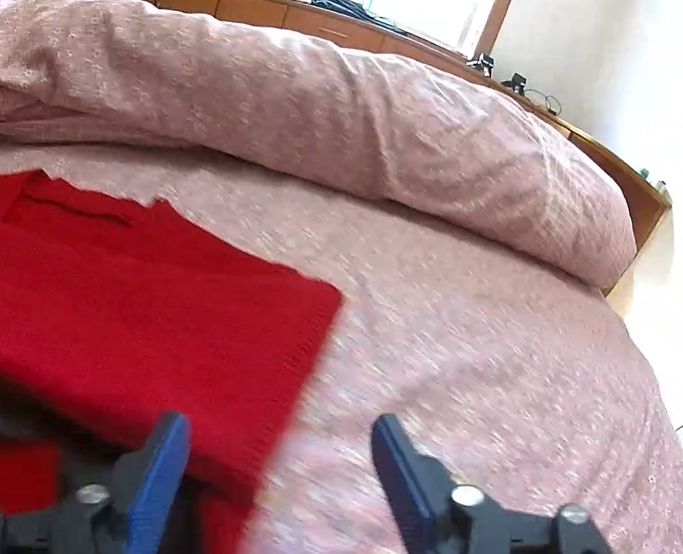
- I need to know which is nearer the camera, the surface at x=507, y=144 or the crinkled cloth quilt located at x=293, y=87.
- It's the crinkled cloth quilt located at x=293, y=87.
- How far from the camera would you say the red cardigan located at x=93, y=307 is?
- That's 151mm.
- Which is farther out, the surface at x=532, y=201 or the surface at x=244, y=522?
- The surface at x=532, y=201 is the more distant one.
- From the camera, how far is the surface at x=309, y=87?
- The camera is 352mm from the surface at x=309, y=87.
- Which would the camera see as farther away: the surface at x=366, y=360 or the surface at x=175, y=380?
- That's the surface at x=366, y=360.
- Please report the distance between the lens and the surface at x=81, y=355.
- Somewhere near 124mm.
